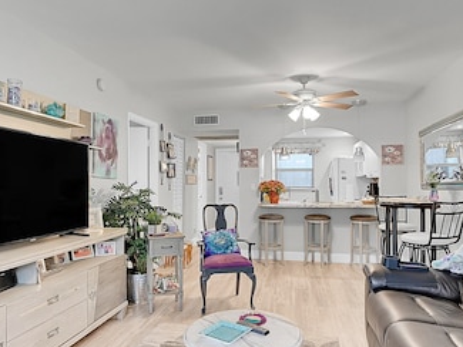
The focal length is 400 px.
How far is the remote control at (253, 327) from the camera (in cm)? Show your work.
Edge pixels: (238, 321), (269, 332)
Actual size across the line of sight ≈ 18.1 cm
Size in the image = √((269 - 238)² + (332 - 321)²) = 33 px
Depth = focal length × actual size / size in the image = 400 × 18.1 / 33 = 219.4 cm
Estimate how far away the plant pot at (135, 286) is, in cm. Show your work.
Edge pixels: (136, 272), (137, 304)
Actual size across the line of sight ≈ 32.1 cm
Size in the image = √((137 - 136)² + (304 - 272)²) = 32 px
Depth = focal length × actual size / size in the image = 400 × 32.1 / 32 = 401.2 cm
